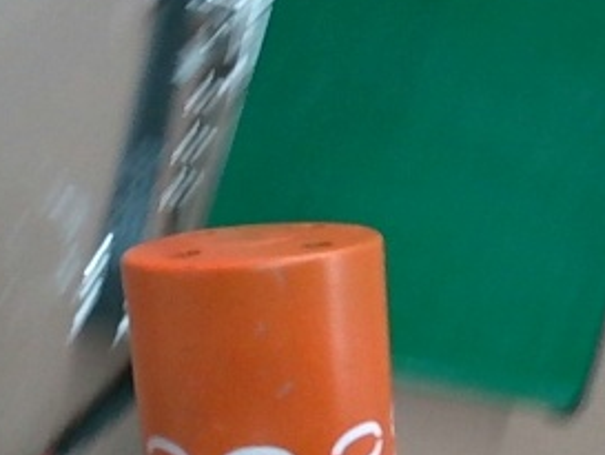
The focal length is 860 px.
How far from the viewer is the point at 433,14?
27.0 cm

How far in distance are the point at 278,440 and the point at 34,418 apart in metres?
0.209

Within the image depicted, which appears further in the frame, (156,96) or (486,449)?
(486,449)

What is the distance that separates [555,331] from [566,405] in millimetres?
28

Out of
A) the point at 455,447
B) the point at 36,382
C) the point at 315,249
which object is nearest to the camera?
the point at 315,249

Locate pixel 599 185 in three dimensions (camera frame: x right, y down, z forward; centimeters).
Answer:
(10.3, -1.5, 29.4)

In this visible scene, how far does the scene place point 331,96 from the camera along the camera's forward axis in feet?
0.863

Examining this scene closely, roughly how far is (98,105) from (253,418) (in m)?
0.205

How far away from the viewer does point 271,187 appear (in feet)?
0.854

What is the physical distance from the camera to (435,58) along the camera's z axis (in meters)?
0.272

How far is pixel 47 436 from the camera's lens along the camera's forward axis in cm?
31.5

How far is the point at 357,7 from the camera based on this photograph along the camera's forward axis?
0.860ft

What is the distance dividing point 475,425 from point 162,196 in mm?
187

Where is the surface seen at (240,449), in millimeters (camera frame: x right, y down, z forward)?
(-9, 33, 130)

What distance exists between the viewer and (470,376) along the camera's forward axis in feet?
0.956

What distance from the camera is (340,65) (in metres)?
0.263

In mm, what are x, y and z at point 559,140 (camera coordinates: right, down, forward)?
(87, -29, 288)

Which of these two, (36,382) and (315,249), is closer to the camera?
(315,249)

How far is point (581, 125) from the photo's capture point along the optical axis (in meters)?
0.289

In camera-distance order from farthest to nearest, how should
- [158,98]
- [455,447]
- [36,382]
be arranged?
1. [455,447]
2. [36,382]
3. [158,98]

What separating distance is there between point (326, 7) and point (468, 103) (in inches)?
2.21

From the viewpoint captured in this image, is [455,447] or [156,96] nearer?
[156,96]
